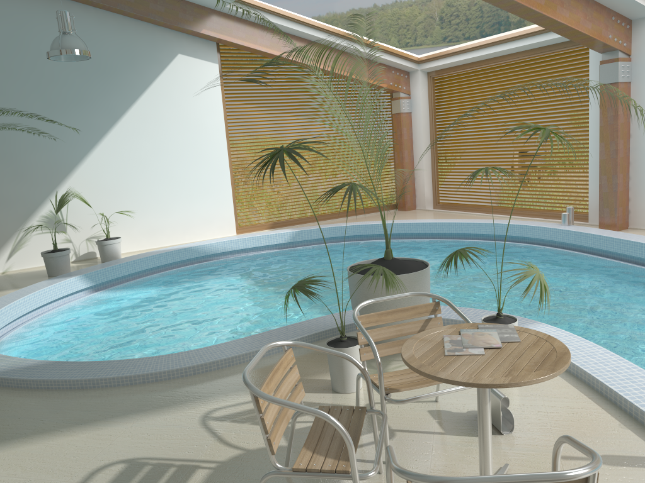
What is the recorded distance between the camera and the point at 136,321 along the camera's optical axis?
6.65m

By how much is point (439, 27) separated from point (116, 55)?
1056 centimetres

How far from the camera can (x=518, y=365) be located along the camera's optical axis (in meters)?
2.22

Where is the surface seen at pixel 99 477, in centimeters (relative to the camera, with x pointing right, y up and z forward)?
(-118, -125, 297)

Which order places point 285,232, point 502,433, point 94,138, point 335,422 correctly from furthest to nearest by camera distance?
1. point 285,232
2. point 94,138
3. point 502,433
4. point 335,422

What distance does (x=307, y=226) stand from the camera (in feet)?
38.0

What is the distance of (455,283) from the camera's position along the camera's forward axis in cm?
720

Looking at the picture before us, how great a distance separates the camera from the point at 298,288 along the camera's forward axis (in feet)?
12.1

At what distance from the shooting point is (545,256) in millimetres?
8289

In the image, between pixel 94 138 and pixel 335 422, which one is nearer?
pixel 335 422

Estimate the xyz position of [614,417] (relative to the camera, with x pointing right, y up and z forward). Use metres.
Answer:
(1.65, -1.00, 3.16)

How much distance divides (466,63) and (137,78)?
248 inches

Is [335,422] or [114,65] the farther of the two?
[114,65]

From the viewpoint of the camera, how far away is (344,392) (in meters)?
3.72

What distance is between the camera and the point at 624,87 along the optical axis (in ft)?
26.7

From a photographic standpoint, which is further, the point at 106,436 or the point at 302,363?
the point at 302,363

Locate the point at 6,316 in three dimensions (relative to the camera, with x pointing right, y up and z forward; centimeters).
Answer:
(-367, -87, 650)

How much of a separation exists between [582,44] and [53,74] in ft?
26.7

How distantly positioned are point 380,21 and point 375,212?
7.48 meters

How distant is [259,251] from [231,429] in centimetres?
719

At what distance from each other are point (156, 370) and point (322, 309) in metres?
2.69

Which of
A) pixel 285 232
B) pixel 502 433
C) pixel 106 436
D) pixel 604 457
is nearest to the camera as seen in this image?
pixel 604 457

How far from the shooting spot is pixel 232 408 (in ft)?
11.9
